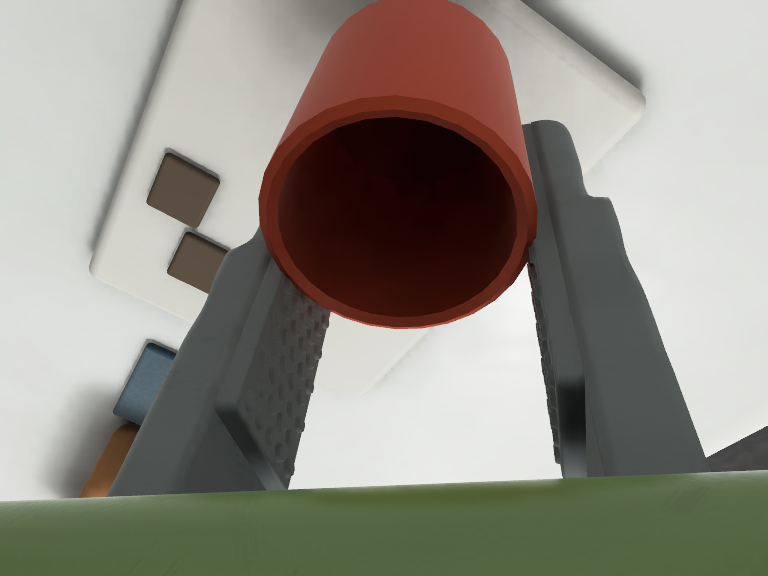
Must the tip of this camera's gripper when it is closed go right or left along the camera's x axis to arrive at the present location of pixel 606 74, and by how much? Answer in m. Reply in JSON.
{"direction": "right", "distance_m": 0.048}

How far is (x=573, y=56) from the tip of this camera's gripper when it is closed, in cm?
4.8

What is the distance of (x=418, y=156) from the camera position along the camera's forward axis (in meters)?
0.136

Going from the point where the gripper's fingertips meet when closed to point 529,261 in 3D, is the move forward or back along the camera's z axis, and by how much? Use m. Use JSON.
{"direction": "back", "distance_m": 0.043}

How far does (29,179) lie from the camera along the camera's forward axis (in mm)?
203

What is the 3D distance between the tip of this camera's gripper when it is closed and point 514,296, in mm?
89

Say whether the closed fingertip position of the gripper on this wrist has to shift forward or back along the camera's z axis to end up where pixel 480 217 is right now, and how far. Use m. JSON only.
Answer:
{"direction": "back", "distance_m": 0.027}

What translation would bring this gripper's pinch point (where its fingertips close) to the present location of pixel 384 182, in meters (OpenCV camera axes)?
(-0.010, 0.006, -0.004)

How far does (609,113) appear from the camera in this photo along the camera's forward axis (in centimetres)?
15.8

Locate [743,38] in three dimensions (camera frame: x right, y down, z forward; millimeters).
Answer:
(93, -65, 152)

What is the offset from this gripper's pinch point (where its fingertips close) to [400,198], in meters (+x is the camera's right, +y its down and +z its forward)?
(-0.007, 0.010, -0.007)

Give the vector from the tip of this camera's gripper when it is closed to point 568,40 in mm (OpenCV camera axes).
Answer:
(37, -33, 8)

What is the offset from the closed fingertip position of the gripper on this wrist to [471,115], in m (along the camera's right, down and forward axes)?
(0.002, 0.007, -0.063)

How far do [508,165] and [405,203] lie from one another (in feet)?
0.173

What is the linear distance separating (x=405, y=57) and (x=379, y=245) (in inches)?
1.62

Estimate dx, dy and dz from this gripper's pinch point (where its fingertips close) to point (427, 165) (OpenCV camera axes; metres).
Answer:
(0.000, 0.002, -0.005)

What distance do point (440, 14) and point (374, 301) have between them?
2.14 inches

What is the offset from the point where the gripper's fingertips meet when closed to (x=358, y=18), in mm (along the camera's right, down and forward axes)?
(-15, -22, -28)

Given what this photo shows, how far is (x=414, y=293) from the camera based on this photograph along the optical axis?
0.360 ft

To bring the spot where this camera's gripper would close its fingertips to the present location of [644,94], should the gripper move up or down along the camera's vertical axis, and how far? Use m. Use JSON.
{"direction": "up", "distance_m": 0.023}
